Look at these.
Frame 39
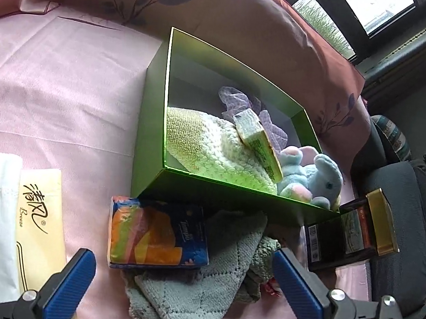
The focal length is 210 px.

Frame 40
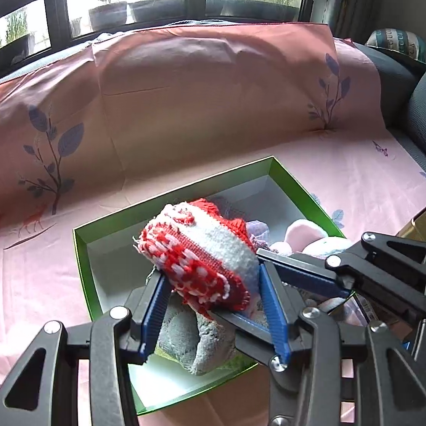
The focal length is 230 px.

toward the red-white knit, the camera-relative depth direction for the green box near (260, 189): closer
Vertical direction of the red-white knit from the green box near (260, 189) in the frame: down
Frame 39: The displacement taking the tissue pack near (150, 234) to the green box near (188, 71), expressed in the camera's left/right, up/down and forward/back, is 1.1 inches right, 7.7 inches up and 4.6 inches forward.
